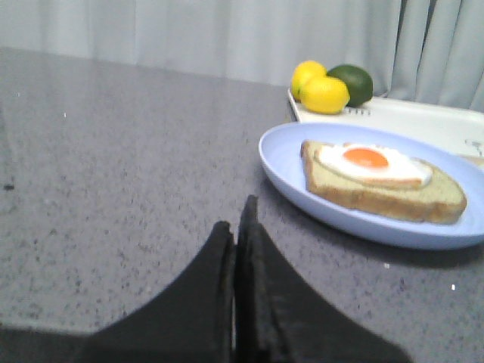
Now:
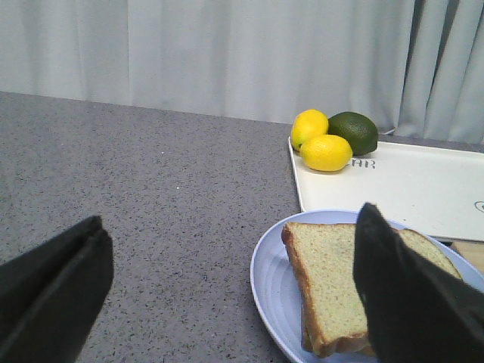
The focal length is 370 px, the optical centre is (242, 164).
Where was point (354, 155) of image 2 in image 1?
[350, 103]
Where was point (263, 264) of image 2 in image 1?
[269, 153]
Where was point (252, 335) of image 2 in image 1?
[261, 200]
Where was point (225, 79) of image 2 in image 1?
[227, 39]
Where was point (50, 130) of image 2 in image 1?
[59, 74]
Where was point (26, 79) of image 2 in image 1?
[35, 37]
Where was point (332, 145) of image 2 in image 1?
[330, 86]
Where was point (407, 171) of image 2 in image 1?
[401, 118]
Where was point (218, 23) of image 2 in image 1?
out of view
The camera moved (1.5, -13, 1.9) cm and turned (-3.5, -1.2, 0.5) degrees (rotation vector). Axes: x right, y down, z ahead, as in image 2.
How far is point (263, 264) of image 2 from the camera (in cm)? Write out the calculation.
Match in image 1: (269, 153)
Lens distortion: small
Without the rotation = (269, 153) rotated by (3.5, 1.2, -0.5) degrees = (277, 130)
Shift in y = 130 - 264 = -134 px
Pixels from centre = 130 - 164 = -34 px
Depth = (focal length * move down - pixels from centre * move ahead) / shift = (370 * (-13) - (-34) * 1.9) / (-134) = (-4810 - (-64.6)) / (-134) = -4745.4 / (-134) = 35.4 cm
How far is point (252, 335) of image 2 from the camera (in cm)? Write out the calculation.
Match in image 1: (261, 200)
Lens distortion: small
Without the rotation = (261, 200) rotated by (3.5, 1.2, -0.5) degrees = (269, 177)
Shift in y = 177 - 335 = -158 px
Pixels from centre = 177 - 164 = 13 px
Depth = (focal length * move down - pixels from centre * move ahead) / shift = (370 * (-13) - 13 * 1.9) / (-158) = (-4810 - 24.7) / (-158) = -4834.7 / (-158) = 30.6 cm
